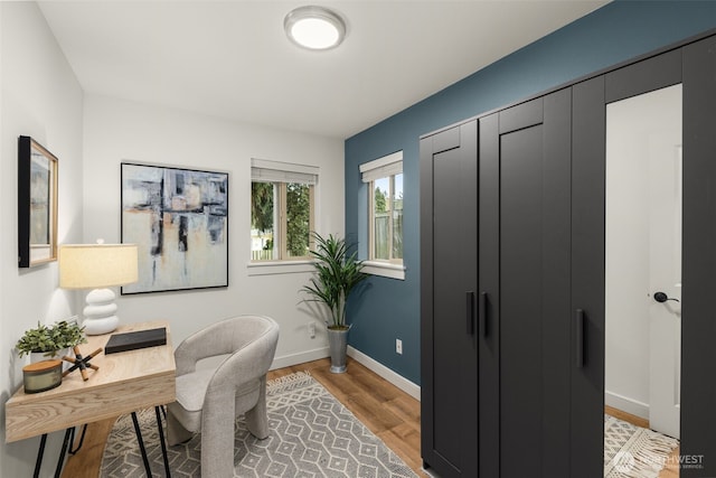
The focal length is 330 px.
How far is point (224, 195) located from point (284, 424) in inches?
81.5

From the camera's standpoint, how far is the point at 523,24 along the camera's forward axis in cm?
181

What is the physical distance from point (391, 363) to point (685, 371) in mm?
2458

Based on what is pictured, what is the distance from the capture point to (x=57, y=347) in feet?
4.63

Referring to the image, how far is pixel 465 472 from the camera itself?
5.60ft

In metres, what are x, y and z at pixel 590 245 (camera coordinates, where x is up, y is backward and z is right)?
(-0.02, -1.22, 0.85)

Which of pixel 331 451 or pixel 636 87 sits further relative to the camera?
pixel 331 451

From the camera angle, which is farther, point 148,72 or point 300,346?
point 300,346

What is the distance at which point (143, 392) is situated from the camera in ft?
4.88

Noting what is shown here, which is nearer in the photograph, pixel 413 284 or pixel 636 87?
pixel 636 87

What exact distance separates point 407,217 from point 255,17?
6.14ft

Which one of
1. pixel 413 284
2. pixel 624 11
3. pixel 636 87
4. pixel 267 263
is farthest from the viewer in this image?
pixel 267 263

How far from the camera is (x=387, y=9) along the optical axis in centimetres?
167

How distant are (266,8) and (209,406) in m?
2.07

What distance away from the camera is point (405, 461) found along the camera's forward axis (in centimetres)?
208

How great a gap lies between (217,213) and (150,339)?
1501mm

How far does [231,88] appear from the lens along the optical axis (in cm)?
257

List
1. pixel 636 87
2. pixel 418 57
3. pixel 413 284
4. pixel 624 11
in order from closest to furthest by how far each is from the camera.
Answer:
1. pixel 636 87
2. pixel 624 11
3. pixel 418 57
4. pixel 413 284

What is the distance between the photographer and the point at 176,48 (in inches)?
79.4

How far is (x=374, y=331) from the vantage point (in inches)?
136

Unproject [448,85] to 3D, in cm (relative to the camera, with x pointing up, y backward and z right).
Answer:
(117, -255, 69)

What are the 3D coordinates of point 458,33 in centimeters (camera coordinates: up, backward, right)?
(117, -189, 57)

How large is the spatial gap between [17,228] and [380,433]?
2355 millimetres
